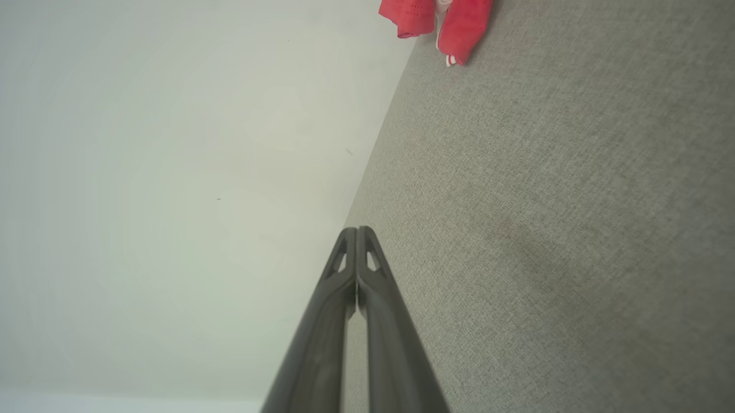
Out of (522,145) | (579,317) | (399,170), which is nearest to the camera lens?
(579,317)

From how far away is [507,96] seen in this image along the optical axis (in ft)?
0.60

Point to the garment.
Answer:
(443, 20)

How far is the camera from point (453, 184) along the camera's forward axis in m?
0.21

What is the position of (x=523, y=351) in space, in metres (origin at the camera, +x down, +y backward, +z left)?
(0.061, -0.137, -0.076)

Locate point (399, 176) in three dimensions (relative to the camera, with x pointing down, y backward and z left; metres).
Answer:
(-0.059, -0.322, -0.036)

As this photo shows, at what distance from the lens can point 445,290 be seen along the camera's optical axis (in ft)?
0.64

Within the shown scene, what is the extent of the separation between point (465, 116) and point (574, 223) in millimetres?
131

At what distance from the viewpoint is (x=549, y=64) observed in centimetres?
15.7

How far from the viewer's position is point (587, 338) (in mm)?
113

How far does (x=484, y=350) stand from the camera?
0.513 feet

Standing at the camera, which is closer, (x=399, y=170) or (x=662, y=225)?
(x=662, y=225)

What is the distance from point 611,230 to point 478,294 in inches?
2.98

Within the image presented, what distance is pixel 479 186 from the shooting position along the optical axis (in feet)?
0.62

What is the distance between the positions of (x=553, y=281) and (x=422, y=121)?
223 millimetres

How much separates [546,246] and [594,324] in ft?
0.13

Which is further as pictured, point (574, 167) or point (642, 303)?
point (574, 167)

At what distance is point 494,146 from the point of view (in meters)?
0.18
